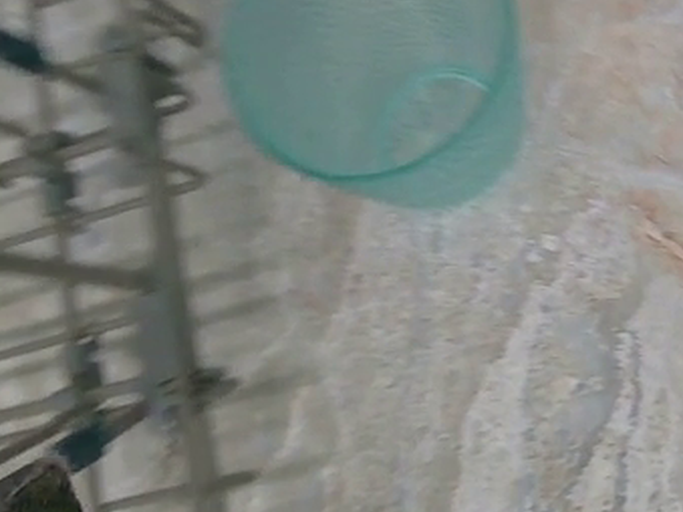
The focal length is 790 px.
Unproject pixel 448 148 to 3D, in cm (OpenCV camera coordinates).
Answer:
(2.5, -2.5, 18.3)

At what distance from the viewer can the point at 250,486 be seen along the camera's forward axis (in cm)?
29.3

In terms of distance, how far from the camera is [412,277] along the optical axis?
282mm

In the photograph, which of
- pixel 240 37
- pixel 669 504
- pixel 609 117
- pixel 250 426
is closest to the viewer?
pixel 240 37

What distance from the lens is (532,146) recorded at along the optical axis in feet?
0.90

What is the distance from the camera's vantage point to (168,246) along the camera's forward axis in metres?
0.23

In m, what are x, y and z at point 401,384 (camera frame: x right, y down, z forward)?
(0.022, 0.045, 0.279)

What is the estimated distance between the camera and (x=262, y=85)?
8.46 inches

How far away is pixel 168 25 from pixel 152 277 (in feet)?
0.49

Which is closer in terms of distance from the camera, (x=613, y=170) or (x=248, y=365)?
(x=613, y=170)

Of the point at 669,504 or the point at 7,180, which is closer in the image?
the point at 669,504

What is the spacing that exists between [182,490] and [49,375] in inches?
2.91

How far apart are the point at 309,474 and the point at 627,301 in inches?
4.98

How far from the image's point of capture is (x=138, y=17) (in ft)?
0.79

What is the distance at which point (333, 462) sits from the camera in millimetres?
284

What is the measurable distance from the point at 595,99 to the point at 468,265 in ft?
0.24

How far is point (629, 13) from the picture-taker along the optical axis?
10.53 inches

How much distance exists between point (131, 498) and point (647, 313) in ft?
0.66

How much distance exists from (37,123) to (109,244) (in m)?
0.07

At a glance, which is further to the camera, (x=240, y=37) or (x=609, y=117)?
(x=609, y=117)

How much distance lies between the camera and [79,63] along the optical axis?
1.146 feet

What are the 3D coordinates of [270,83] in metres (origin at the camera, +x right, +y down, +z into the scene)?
(-0.019, -0.048, 0.219)

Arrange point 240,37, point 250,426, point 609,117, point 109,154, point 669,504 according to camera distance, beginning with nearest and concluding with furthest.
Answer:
point 240,37 < point 669,504 < point 609,117 < point 250,426 < point 109,154
